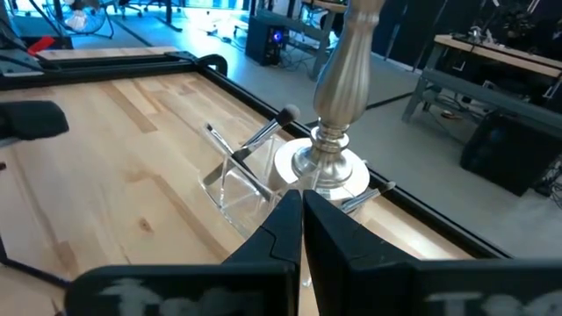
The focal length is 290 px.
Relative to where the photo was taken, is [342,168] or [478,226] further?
[478,226]

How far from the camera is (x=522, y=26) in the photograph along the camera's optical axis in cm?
250.1

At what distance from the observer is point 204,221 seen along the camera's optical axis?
308mm

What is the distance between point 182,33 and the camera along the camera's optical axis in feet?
12.229

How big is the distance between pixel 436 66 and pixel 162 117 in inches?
109.29

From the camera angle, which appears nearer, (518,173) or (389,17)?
(518,173)

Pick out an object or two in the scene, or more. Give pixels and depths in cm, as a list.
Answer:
- holder (250, 179): 27.7 cm

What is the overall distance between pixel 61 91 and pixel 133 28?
12.135ft

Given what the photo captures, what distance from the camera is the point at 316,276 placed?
0.278 ft

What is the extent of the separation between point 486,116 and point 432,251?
2.320 metres

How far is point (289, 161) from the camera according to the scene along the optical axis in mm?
369

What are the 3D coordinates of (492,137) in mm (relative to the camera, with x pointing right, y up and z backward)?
(1591, 133, -2106)

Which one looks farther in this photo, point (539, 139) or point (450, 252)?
point (539, 139)

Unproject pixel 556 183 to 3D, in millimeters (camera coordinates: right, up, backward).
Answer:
(2294, -231, -2334)

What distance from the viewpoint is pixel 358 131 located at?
2.461 m

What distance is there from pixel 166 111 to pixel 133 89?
3.97 inches

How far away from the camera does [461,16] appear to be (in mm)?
3717

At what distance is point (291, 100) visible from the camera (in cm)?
265.1
